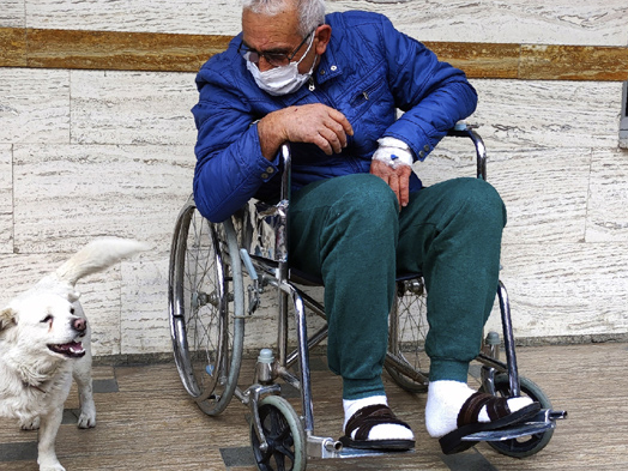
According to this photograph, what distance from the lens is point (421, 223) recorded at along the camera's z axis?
2489mm

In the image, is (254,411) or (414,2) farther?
(414,2)

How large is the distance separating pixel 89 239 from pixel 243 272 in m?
0.56

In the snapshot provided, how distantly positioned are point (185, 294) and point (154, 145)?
0.54 metres

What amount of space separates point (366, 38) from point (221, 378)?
1090mm

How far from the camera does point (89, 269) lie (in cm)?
269

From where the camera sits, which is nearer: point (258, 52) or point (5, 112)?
point (258, 52)

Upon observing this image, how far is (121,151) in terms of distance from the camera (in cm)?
336

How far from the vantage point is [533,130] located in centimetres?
364

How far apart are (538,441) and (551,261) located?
1236mm

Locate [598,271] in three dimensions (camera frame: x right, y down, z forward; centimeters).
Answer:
(112, 14, 378)

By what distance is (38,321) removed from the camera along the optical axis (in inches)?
93.1

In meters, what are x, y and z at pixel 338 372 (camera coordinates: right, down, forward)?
(0.06, 0.34, 2.40)

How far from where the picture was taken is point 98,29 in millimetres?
3264

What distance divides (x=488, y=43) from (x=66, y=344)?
1967 mm

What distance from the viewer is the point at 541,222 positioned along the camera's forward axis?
3.71m

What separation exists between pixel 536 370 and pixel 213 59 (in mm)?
1644

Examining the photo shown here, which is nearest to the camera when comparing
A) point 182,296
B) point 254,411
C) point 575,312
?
point 254,411

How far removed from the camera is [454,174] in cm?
360

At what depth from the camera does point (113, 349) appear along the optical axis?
3.47 meters

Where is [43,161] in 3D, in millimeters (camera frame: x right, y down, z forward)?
(-924, -254, 3304)

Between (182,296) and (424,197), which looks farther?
(182,296)

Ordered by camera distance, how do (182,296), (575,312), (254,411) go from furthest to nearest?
(575,312) > (182,296) > (254,411)
